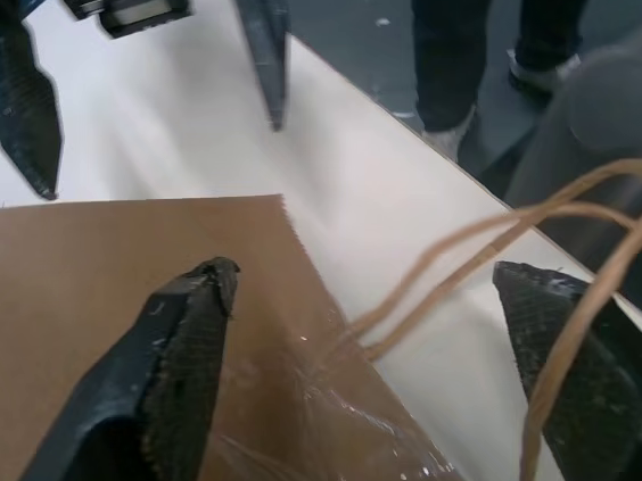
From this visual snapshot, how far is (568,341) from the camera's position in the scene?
0.225 feet

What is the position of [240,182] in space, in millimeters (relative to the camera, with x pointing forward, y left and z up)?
(210, 37, 27)

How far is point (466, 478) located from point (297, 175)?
0.430 ft

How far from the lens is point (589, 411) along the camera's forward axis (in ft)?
0.214

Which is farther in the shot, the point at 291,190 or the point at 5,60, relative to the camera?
the point at 291,190

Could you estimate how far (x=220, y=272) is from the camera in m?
0.095

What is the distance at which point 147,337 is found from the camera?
0.068m

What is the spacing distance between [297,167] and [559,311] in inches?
5.66

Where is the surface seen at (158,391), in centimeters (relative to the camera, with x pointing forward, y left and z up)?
(6.2, 2.2, -2.1)

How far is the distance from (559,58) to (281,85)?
3.277 feet

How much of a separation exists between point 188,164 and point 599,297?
0.675ft

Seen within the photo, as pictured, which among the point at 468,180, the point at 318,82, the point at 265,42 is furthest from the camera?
the point at 318,82

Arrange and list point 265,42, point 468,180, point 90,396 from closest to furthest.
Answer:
point 90,396 → point 265,42 → point 468,180

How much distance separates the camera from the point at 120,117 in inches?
10.95

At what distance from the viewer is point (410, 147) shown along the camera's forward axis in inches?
7.14

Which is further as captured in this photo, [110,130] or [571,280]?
[110,130]

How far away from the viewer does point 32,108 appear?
0.430ft

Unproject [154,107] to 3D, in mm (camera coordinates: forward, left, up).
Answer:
(269, 99, 79)

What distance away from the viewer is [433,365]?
132 millimetres

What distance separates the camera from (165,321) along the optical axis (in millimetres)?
71

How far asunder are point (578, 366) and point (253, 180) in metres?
0.164

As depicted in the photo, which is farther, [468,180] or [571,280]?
[468,180]
